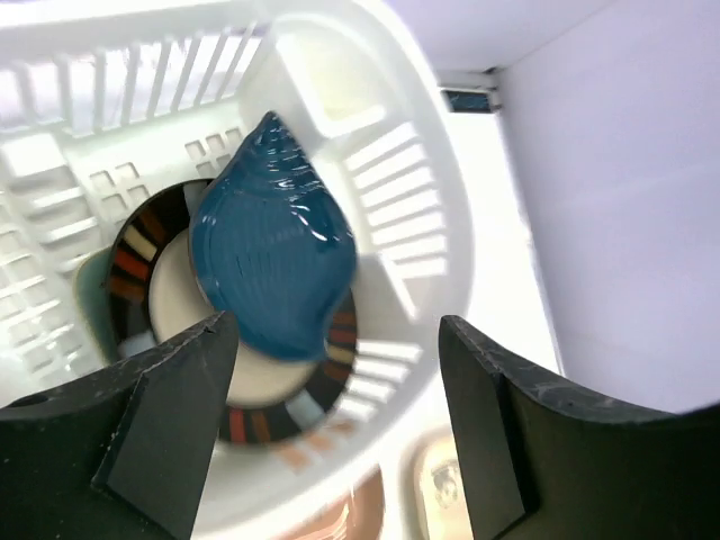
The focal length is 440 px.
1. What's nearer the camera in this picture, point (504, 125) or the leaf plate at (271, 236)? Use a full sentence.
Between the leaf plate at (271, 236) and point (504, 125), the nearer to the camera turns out to be the leaf plate at (271, 236).
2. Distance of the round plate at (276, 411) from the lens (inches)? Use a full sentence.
The estimated depth of the round plate at (276, 411) from the camera is 13.4 inches.
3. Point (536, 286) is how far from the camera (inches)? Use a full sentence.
The camera is separated from point (536, 286) by 26.7 inches.
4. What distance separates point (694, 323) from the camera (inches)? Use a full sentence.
The camera is separated from point (694, 323) by 22.8 inches.
